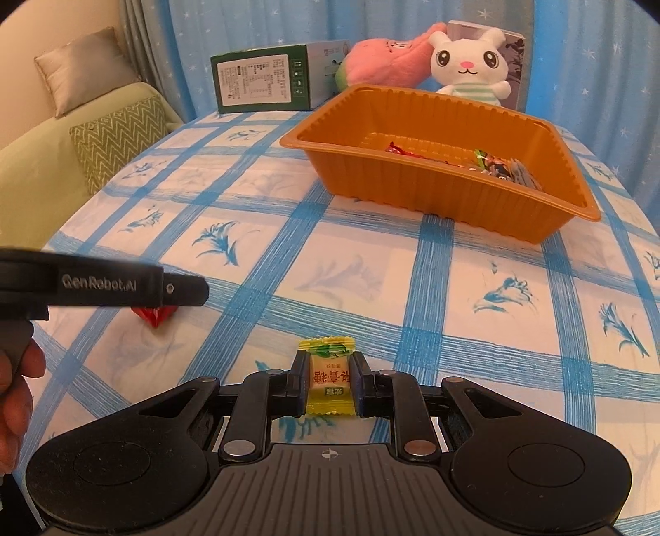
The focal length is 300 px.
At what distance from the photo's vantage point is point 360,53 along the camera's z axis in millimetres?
447

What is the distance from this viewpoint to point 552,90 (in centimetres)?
47.6

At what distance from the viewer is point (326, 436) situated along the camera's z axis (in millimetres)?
147

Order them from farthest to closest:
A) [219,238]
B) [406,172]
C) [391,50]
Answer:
[391,50], [219,238], [406,172]

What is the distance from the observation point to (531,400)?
0.147m

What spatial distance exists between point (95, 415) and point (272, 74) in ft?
1.813

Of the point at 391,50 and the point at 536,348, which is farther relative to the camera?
the point at 391,50

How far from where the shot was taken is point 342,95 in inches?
12.70

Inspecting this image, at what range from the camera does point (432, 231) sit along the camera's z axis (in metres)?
0.251

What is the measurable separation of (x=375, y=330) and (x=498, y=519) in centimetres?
15.8

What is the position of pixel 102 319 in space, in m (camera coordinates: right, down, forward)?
(-0.188, 0.028, 0.205)

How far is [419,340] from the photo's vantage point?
7.23 inches

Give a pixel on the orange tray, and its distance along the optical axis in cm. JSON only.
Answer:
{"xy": [433, 198], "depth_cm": 24.4}

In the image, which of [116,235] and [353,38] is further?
[353,38]

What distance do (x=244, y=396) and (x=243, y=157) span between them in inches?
14.19

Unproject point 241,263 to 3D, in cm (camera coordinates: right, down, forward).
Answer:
(-6.9, -1.7, 23.7)

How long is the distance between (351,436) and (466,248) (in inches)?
6.85

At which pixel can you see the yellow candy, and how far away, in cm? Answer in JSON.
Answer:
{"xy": [329, 382], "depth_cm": 13.2}

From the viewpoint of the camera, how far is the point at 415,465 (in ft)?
0.174
